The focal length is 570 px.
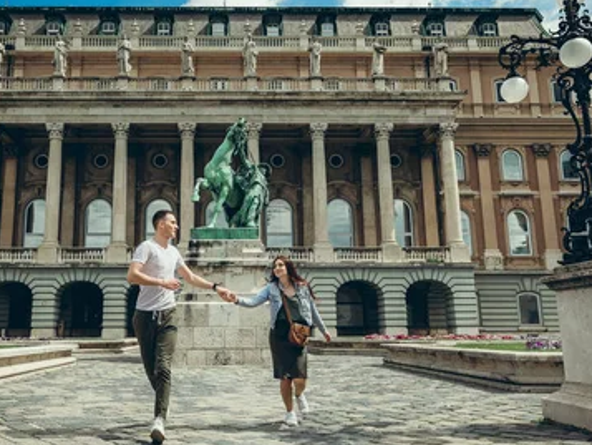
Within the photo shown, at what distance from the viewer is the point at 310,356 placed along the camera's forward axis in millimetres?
17582

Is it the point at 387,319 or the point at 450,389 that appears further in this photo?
the point at 387,319

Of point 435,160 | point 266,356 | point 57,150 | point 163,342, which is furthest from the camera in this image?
point 435,160

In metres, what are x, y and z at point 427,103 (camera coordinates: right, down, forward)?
(7.04, -6.48, 31.91)

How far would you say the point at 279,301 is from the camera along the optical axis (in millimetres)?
6396

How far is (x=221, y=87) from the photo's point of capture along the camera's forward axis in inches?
1228

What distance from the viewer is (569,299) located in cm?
622

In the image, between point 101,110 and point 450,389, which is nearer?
point 450,389

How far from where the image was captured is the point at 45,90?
96.5ft

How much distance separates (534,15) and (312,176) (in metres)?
20.8

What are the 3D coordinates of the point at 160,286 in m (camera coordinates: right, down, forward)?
(-1.21, 0.57, 4.99)

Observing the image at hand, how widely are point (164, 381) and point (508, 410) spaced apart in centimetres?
449

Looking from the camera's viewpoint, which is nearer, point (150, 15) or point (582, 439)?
point (582, 439)

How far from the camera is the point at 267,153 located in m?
34.9

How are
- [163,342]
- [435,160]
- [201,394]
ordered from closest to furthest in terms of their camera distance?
1. [163,342]
2. [201,394]
3. [435,160]

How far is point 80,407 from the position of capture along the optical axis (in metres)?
6.95

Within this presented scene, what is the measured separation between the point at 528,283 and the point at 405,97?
1277 cm

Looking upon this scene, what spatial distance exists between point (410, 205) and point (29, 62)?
25168 mm

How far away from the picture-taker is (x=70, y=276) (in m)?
28.0

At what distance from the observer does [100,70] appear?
34.8m

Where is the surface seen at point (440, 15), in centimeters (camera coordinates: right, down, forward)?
(973, -1411, 3991)

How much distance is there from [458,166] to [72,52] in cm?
2484

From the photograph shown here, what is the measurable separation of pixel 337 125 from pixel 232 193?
54.5 ft
